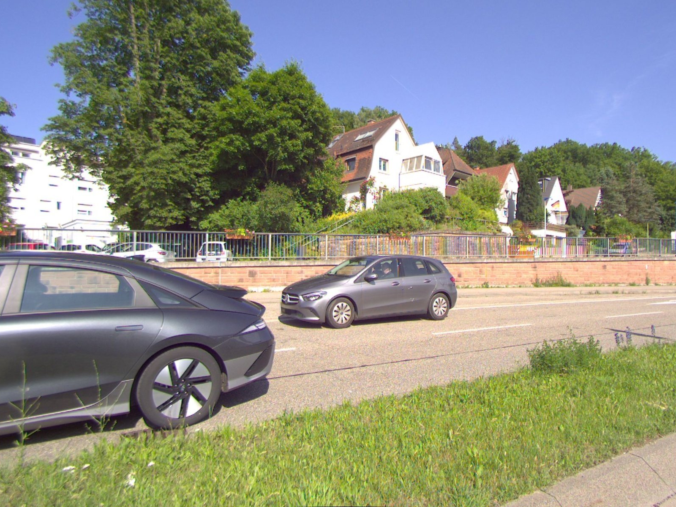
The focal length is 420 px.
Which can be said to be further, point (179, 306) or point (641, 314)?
point (641, 314)

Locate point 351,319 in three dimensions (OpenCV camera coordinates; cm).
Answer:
(30, 138, 901)

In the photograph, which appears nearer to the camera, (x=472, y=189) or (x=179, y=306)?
(x=179, y=306)

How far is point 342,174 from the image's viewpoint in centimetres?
3217

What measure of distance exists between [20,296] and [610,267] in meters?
25.7

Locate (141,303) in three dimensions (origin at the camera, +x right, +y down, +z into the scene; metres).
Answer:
(-1.69, 0.42, 3.62)

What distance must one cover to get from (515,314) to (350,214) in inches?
741

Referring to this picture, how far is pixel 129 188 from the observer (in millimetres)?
30443

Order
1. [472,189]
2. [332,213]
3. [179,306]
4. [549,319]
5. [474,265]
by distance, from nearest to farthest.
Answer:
1. [179,306]
2. [549,319]
3. [474,265]
4. [332,213]
5. [472,189]

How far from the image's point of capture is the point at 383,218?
25.1m

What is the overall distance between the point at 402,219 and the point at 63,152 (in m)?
22.6

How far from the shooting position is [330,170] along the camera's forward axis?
3191cm

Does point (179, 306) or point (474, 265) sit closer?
point (179, 306)

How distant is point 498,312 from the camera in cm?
1098

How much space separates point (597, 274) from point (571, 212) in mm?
44215

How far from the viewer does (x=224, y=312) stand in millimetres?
3867

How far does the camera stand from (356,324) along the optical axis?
8839 mm

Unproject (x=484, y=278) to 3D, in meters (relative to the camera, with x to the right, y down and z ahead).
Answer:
(6.88, 1.11, 19.35)

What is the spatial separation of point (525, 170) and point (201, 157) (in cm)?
4916

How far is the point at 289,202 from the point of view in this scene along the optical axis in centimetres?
2397

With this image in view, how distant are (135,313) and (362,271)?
5.96 m

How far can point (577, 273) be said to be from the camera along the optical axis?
2135cm

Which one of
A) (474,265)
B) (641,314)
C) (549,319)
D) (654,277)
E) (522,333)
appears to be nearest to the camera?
(522,333)
